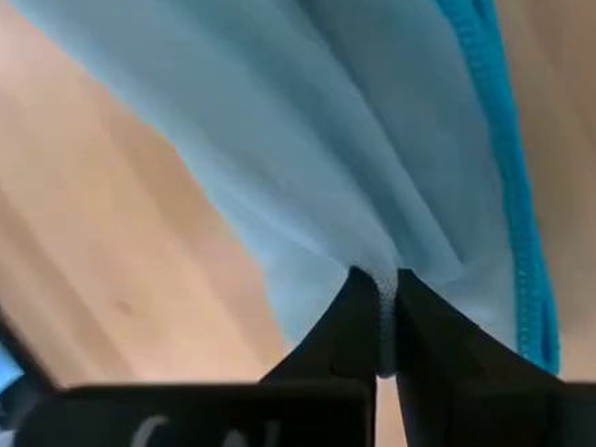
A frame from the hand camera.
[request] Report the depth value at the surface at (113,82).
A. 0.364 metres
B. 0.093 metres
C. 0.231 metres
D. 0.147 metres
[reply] D
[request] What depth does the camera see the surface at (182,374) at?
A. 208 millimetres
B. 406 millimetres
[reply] A
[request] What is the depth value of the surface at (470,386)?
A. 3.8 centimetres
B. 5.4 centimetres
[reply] B
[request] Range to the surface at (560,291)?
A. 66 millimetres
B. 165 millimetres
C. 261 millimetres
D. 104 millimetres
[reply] D
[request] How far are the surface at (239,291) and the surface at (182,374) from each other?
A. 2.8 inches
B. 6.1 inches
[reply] A
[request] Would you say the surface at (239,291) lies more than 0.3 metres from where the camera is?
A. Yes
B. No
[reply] B
